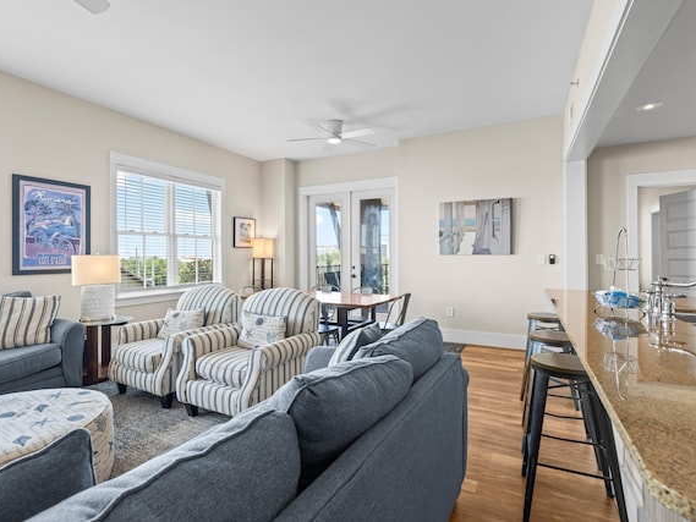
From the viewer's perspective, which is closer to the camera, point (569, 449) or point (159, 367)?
point (569, 449)

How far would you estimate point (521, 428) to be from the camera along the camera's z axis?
2.58 metres

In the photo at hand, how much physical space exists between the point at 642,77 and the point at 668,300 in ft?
6.35

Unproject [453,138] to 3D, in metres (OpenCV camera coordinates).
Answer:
(1.38, -1.61, 5.00)

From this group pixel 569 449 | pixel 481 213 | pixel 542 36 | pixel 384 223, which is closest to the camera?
pixel 569 449

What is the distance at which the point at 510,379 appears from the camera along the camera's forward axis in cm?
359

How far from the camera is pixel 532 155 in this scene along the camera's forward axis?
4.56 m

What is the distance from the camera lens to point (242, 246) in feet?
19.4

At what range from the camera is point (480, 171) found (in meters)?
4.86

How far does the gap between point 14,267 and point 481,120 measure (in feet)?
16.6

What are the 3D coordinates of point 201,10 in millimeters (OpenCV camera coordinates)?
(-975, -1666, 2509)

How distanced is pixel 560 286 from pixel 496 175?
1.55m

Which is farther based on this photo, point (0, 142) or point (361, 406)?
point (0, 142)

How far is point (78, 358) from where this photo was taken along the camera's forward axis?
306 centimetres

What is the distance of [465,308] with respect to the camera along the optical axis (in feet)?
16.3

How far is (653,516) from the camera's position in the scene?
1.22 metres

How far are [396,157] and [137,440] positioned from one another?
4643mm

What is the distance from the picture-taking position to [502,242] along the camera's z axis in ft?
15.5

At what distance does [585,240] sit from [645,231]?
3013 millimetres

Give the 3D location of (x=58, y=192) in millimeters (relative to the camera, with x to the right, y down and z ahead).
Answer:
(-2819, -667, 3662)

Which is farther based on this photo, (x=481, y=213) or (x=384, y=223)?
(x=384, y=223)

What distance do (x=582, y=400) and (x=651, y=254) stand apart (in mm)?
5351

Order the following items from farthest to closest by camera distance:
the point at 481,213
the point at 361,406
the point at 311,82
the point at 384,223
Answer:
the point at 384,223
the point at 481,213
the point at 311,82
the point at 361,406
